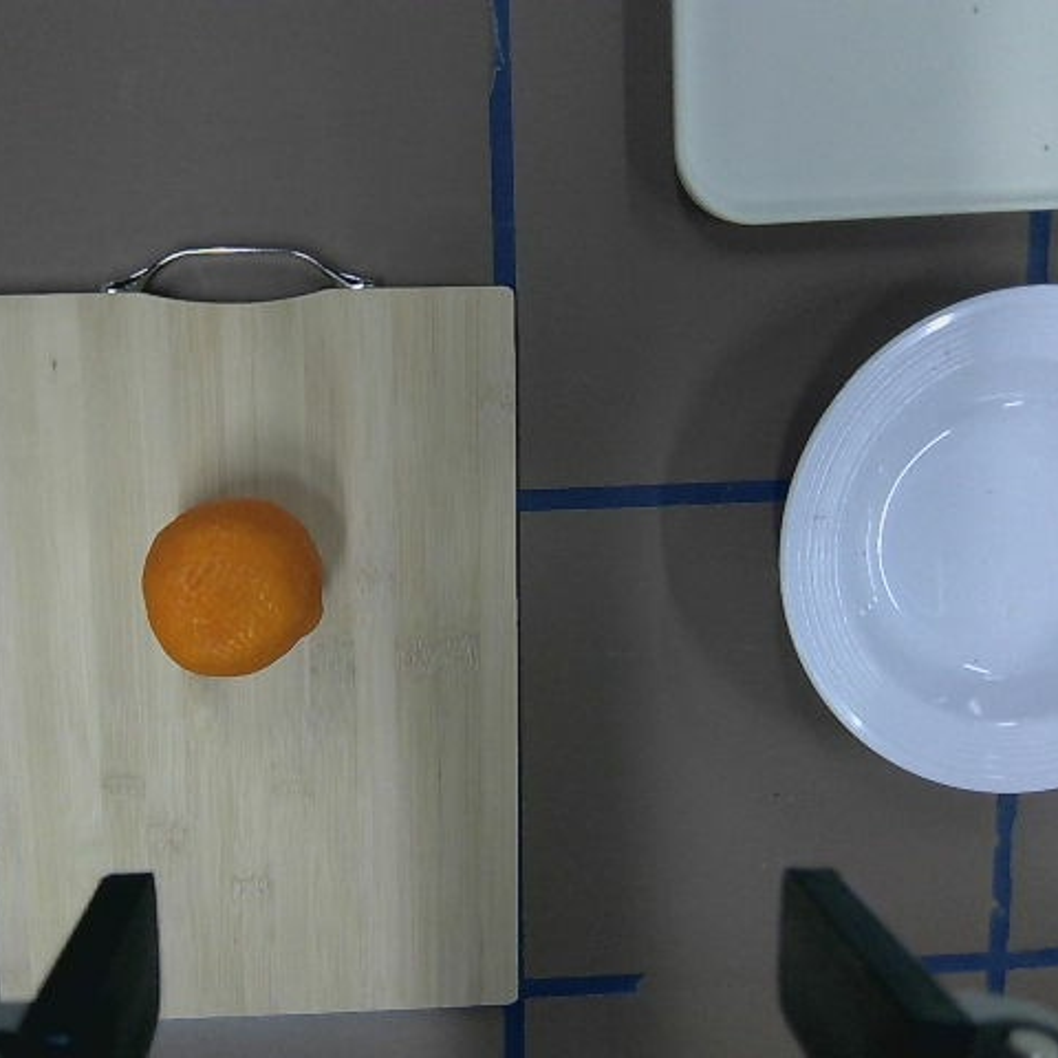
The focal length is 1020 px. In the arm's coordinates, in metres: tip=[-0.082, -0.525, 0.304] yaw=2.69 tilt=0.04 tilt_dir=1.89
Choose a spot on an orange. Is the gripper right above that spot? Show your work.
Orange: at (230, 583)
Where the gripper would land: (390, 571)
Gap right in the image ≈ -0.064 m
Gap up in the image ≈ 0.008 m
Image right, in the arm's axes = (cos(yaw), sin(yaw)) = (cos(2.69), sin(2.69)) = (-0.900, 0.436)
Image up, in the arm's axes = (-sin(yaw), cos(yaw)) = (-0.436, -0.900)
Move = gap right × image right + gap up × image up = -0.064 × (-0.900, 0.436) + 0.008 × (-0.436, -0.900) = (0.054, -0.035) m
New position = tip + move = (-0.082, -0.525) + (0.054, -0.035) = (-0.028, -0.560) m
Length of the move = √(0.054² + (-0.035)²) = 0.064 m
Lined up (within 0.02 m)? 0.064 ≥ 0.02, so no
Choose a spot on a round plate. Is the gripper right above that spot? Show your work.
Round plate: at (931, 530)
Where the gripper would land: (390, 571)
Gap right in the image ≈ 0.248 m
Gap up in the image ≈ 0.014 m
Image right, in the arm's axes = (cos(yaw), sin(yaw)) = (cos(2.69), sin(2.69)) = (-0.900, 0.436)
Image up, in the arm's axes = (-sin(yaw), cos(yaw)) = (-0.436, -0.900)
Move = gap right × image right + gap up × image up = 0.248 × (-0.900, 0.436) + 0.014 × (-0.436, -0.900) = (-0.229, 0.096) m
New position = tip + move = (-0.082, -0.525) + (-0.229, 0.096) = (-0.311, -0.429) m
Length of the move = √((-0.229)² + 0.096²) = 0.248 m
Lined up (within 0.02 m)? 0.248 ≥ 0.02, so no
